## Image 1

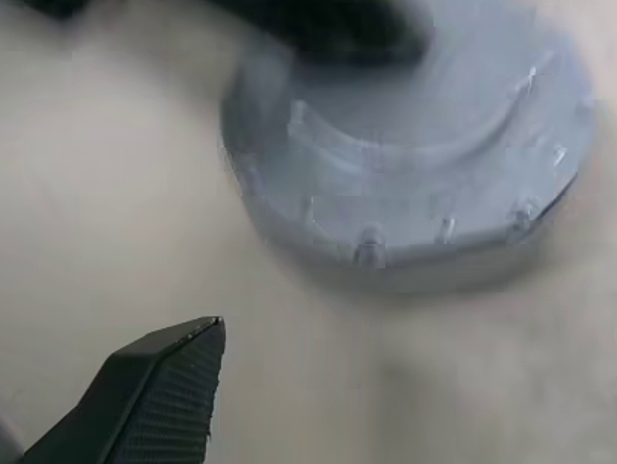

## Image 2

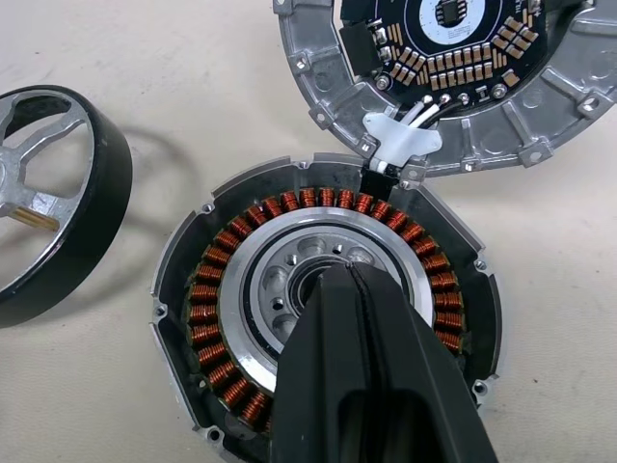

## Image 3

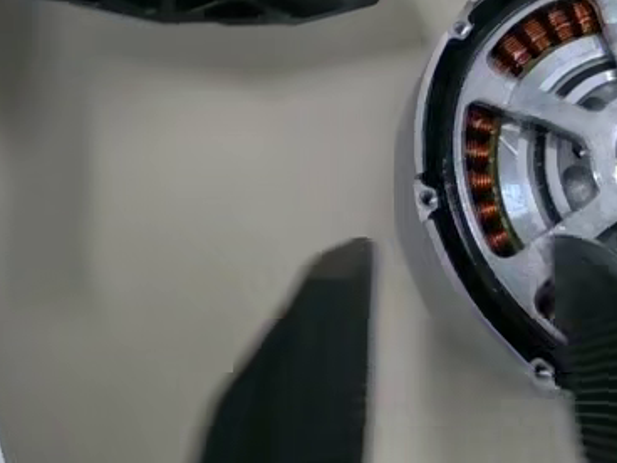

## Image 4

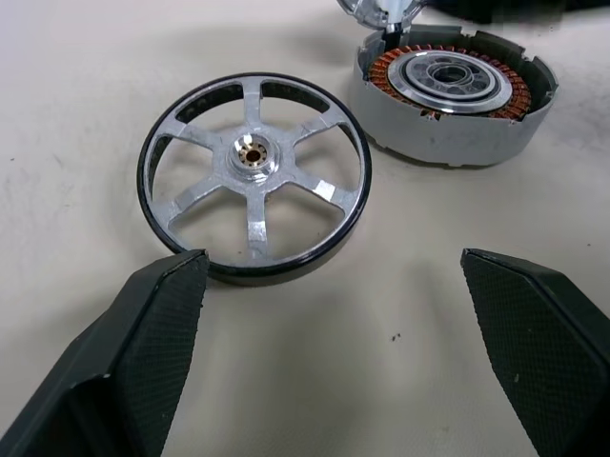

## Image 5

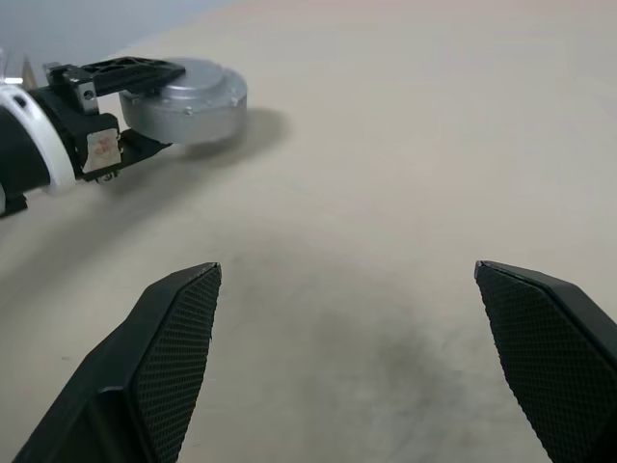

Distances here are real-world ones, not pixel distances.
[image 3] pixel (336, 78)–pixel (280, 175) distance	25 mm
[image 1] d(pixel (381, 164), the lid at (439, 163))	13 mm
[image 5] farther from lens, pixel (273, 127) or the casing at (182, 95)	pixel (273, 127)
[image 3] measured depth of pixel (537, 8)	117 mm
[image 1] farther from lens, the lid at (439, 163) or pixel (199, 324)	the lid at (439, 163)
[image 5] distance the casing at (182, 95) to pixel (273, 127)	94 mm
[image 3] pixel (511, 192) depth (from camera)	111 mm
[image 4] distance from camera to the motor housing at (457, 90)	169 mm
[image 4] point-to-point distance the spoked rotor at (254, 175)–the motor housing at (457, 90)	105 mm
